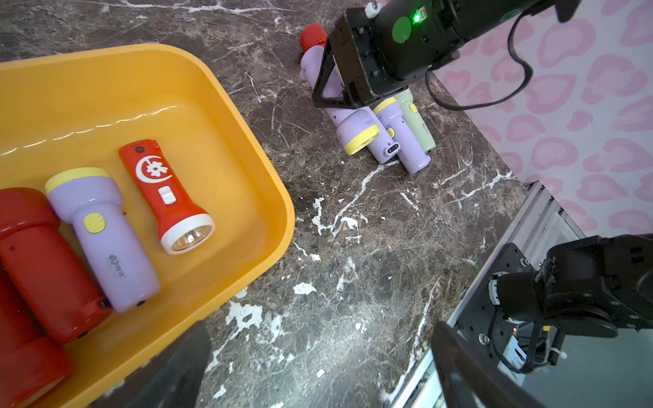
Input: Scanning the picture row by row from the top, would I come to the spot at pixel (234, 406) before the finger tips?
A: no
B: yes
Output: A
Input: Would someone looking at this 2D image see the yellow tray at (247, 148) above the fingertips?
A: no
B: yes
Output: B
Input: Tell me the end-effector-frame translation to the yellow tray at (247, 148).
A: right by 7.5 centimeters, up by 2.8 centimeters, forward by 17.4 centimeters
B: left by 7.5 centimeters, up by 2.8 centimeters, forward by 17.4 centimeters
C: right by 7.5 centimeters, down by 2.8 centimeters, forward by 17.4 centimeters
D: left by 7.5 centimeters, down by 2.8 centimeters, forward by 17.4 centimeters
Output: B
